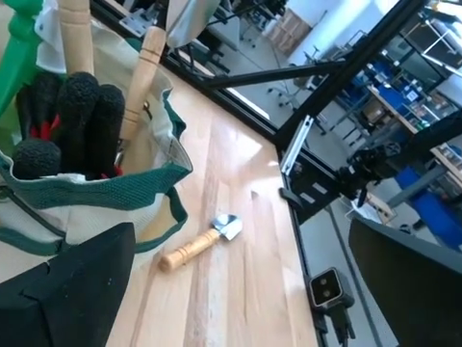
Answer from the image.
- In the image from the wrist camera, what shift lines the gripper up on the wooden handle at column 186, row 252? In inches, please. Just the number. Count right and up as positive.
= -1.5, -5.1
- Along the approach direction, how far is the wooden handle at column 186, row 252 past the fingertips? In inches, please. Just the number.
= 7.2
